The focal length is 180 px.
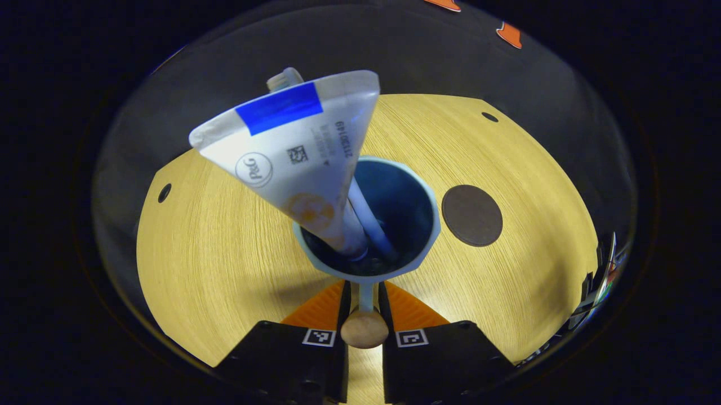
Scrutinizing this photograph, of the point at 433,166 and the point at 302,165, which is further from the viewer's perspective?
the point at 433,166

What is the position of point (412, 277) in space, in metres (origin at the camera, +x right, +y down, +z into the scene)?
(0.057, 0.087, 0.178)

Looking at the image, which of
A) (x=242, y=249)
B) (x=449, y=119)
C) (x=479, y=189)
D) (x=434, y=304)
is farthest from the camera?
(x=449, y=119)

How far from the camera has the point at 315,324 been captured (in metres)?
0.073

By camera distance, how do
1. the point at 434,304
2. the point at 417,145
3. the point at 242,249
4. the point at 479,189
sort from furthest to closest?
the point at 417,145, the point at 479,189, the point at 242,249, the point at 434,304

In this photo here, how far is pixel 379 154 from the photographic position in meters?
0.273

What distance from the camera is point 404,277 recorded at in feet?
0.584

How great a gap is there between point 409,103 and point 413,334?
49.3 cm

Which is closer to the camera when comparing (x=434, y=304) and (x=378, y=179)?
(x=378, y=179)

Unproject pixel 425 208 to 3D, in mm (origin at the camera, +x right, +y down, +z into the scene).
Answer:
(43, 1, 113)

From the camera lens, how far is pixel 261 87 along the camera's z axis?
0.244 meters

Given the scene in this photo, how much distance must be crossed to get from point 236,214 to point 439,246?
0.921 ft

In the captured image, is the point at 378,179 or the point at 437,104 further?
the point at 437,104

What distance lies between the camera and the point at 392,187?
0.446ft

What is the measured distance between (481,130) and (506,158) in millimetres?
106

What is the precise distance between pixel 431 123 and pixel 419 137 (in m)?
0.078

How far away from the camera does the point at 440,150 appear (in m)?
0.283

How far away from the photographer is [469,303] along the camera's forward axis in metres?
0.156

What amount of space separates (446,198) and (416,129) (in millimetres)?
182

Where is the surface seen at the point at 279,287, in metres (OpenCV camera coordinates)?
(-0.094, 0.105, 0.174)

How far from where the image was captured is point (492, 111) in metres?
0.403

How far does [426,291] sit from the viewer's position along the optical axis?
0.169 m

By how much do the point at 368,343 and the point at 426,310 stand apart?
0.141 ft
